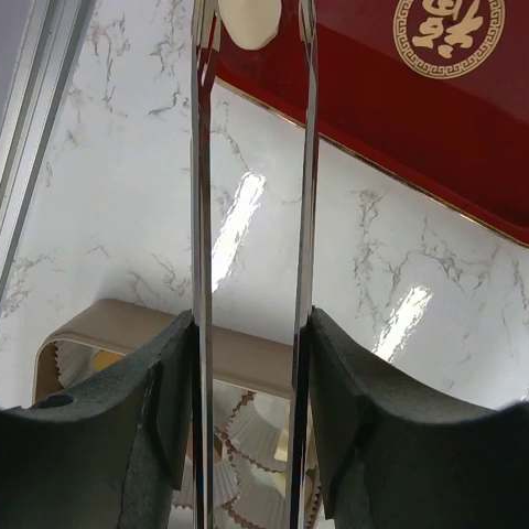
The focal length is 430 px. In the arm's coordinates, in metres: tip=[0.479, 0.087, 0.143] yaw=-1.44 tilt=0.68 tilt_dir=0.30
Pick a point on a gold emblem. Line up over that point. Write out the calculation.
Gold emblem: pixel (443, 38)
Spot straight below the gripper: (280, 253)
Offset right in the image ≈ 0.086 m
Offset up in the image ≈ 0.119 m
Image right, in the arm's axes = (cos(yaw), sin(yaw)) = (cos(-1.44), sin(-1.44)) = (0.130, -0.991)
Image up, in the arm's axes = (-sin(yaw), cos(yaw)) = (0.991, 0.130)
Move = offset right · image right + offset up · image up = 0.086 · (0.130, -0.991) + 0.119 · (0.991, 0.130) = (0.129, -0.070) m
Target = tip + move = (0.479, 0.087) + (0.129, -0.070) = (0.608, 0.017) m
Length of the move = √(0.129² + (-0.070)²) = 0.147 m
Already lined up (within 0.02 m)? 0.147 ≥ 0.02, so no
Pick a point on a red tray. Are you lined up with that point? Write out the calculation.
Red tray: pixel (489, 127)
Spot straight below the gripper: (280, 253)
Offset right in the image ≈ 0.115 m
Offset up in the image ≈ 0.074 m
Image right, in the arm's axes = (cos(yaw), sin(yaw)) = (cos(-1.44), sin(-1.44)) = (0.130, -0.991)
Image up, in the arm's axes = (-sin(yaw), cos(yaw)) = (0.991, 0.130)
Move = offset right · image right + offset up · image up = 0.115 · (0.130, -0.991) + 0.074 · (0.991, 0.130) = (0.088, -0.104) m
Target = tip + move = (0.479, 0.087) + (0.088, -0.104) = (0.567, -0.017) m
Length of the move = √(0.088² + (-0.104)²) = 0.136 m
Lined up (within 0.02 m)? 0.136 ≥ 0.02, so no
